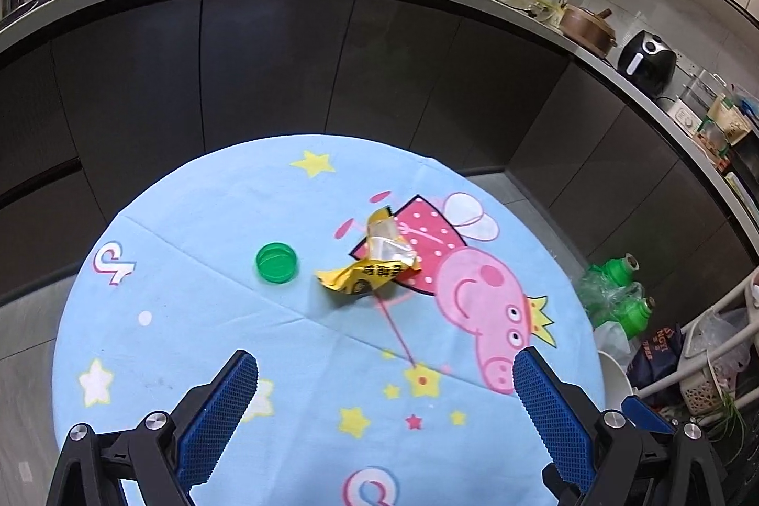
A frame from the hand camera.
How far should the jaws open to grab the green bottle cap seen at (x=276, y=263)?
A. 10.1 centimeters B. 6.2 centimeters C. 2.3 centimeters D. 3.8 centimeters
D. 3.8 centimeters

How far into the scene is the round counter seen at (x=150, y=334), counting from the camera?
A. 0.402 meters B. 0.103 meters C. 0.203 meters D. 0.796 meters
C. 0.203 meters

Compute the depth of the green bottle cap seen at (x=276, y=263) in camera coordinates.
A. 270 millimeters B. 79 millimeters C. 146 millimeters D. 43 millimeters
A. 270 millimeters

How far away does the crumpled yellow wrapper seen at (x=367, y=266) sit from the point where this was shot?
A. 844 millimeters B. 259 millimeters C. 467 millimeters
B. 259 millimeters

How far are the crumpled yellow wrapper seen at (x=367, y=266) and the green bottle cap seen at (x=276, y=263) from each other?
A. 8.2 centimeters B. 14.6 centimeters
A. 8.2 centimeters

